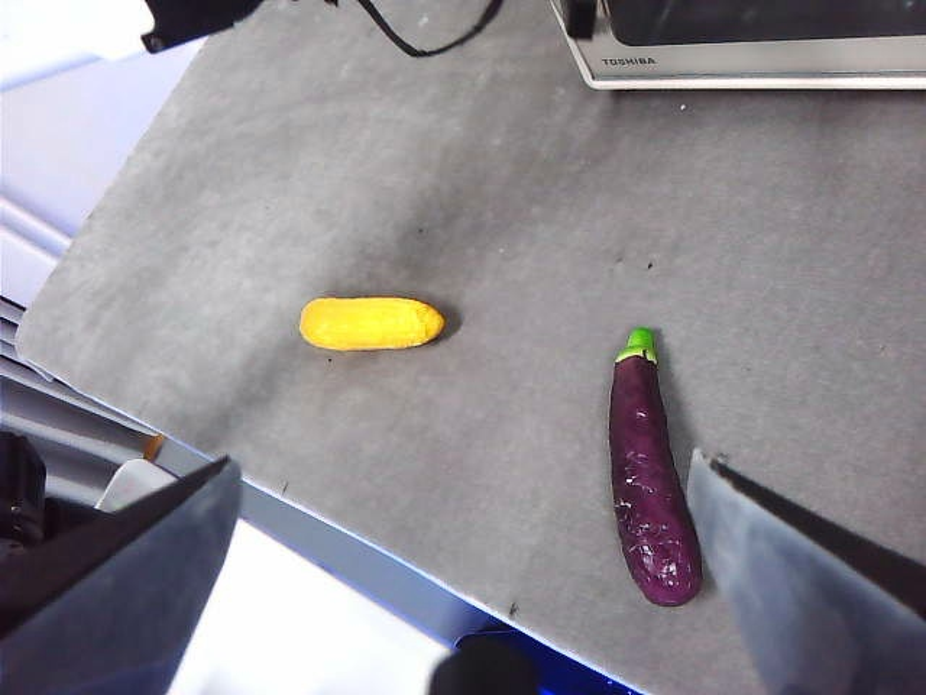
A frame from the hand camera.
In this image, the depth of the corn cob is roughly 50 centimetres.
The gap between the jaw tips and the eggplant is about 26 centimetres.
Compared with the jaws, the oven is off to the right.
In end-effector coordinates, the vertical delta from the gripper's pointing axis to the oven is 10 centimetres up.
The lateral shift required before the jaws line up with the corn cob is 8 centimetres left.
